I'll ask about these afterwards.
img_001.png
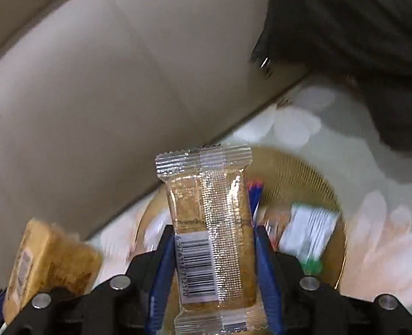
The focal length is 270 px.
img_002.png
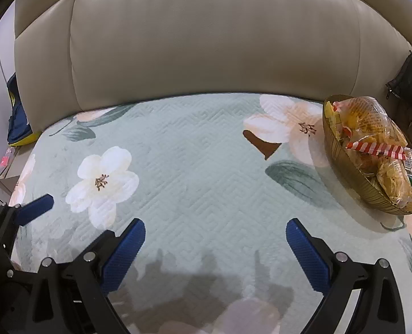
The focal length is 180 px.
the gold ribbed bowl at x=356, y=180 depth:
163 mm
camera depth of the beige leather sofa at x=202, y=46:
259 mm
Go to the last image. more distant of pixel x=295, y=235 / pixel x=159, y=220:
pixel x=159, y=220
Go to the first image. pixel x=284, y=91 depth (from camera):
468 mm
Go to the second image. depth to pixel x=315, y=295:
127 mm
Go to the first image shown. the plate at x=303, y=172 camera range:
297 mm
